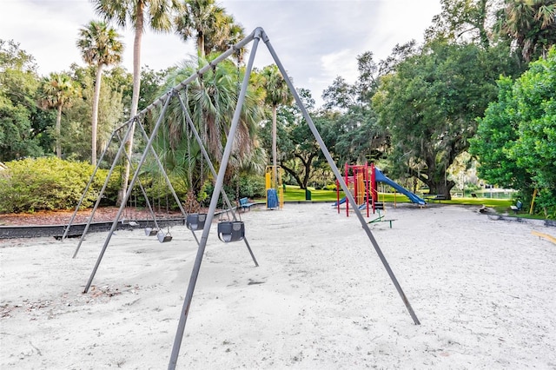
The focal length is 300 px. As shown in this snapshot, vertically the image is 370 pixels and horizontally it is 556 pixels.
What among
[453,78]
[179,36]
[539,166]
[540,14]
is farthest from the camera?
[179,36]

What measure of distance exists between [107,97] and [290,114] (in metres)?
15.2

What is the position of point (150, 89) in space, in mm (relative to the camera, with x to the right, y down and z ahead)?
(-10251, -7662, 24266)

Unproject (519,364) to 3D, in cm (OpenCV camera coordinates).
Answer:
(168, 124, 209)

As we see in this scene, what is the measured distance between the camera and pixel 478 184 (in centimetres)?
5012

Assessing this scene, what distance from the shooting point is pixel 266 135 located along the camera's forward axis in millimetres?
24594

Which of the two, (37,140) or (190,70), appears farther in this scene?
(37,140)

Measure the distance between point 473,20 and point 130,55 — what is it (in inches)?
678

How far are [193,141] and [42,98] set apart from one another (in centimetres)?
1683

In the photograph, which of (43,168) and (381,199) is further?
(381,199)

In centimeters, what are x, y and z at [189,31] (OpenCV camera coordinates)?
(-463, -804, 1580)

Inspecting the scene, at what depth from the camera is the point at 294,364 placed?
2.14 metres

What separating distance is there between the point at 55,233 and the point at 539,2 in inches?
663

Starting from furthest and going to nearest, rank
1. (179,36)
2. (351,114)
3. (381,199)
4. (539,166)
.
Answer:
(351,114), (381,199), (179,36), (539,166)

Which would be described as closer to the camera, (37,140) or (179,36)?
(179,36)

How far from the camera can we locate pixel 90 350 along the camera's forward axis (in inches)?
92.7

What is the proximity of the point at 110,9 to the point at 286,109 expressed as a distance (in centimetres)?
1823

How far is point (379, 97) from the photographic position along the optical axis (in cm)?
1733

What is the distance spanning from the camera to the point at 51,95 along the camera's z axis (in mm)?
20312

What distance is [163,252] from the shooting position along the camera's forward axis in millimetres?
5922

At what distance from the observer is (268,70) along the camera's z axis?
20.5m

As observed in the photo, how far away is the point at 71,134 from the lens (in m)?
22.3

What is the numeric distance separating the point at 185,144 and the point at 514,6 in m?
12.8
